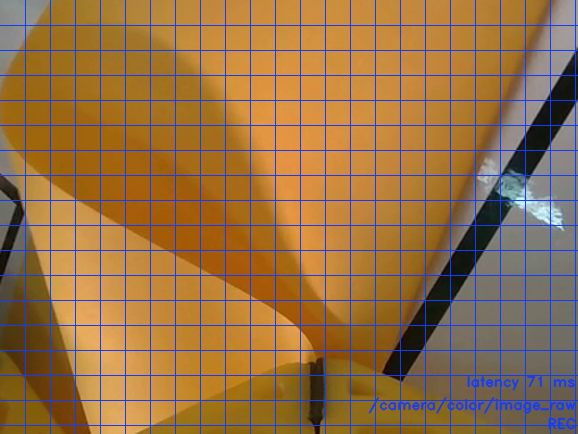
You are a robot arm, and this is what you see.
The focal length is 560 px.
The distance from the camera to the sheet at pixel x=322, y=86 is 98 mm.
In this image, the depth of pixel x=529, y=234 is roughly 85 mm.
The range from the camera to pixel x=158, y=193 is 116 mm.
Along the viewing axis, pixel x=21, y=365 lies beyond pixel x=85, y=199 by 25 mm.
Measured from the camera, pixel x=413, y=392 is 79 mm away.
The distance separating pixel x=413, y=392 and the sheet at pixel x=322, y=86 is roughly 53 mm.
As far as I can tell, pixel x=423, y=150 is 91 mm from the camera.
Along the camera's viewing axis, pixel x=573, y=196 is 82 mm out.
